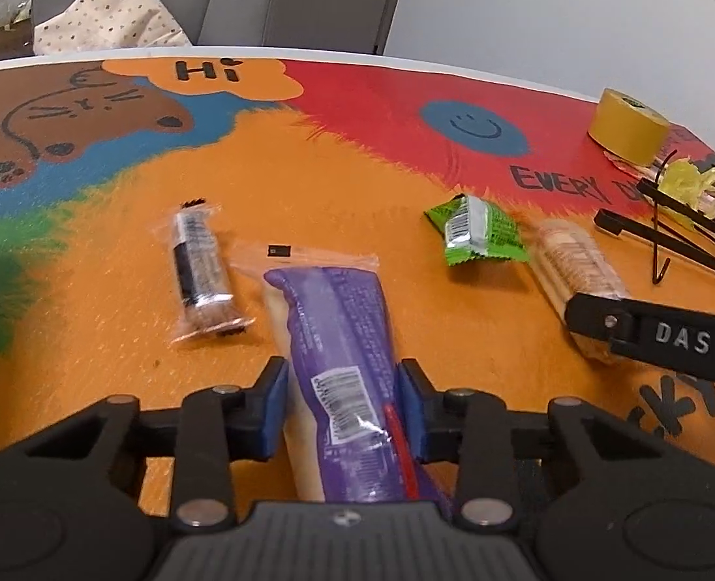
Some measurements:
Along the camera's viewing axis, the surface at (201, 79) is 33.2 cm out.
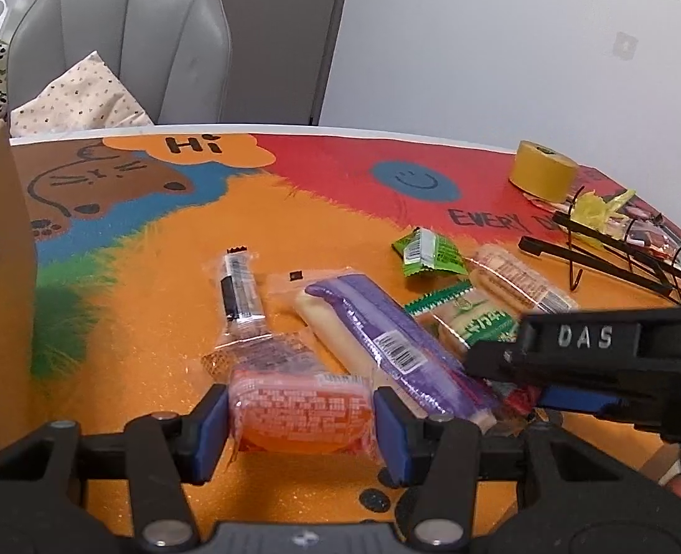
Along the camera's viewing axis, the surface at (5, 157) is 15.1 cm out.
